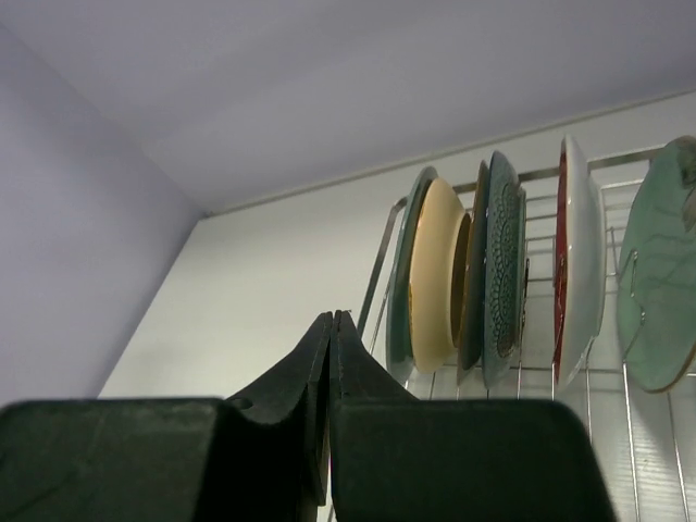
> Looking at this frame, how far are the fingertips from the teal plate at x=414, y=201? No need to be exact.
218 millimeters
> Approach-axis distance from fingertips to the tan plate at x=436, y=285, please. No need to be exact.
124 millimeters
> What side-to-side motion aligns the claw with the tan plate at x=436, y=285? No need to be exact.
right 74 millimeters
